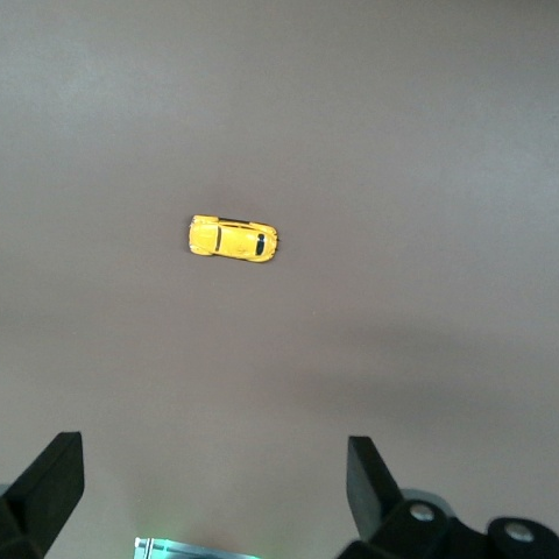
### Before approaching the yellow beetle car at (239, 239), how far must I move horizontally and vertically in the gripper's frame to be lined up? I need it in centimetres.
The alignment correction needed for the yellow beetle car at (239, 239) in the end effector's frame is 0.3 cm to the right and 6.6 cm up.

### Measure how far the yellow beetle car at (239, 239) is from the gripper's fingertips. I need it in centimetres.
The fingertips are 38.0 cm from the yellow beetle car at (239, 239).

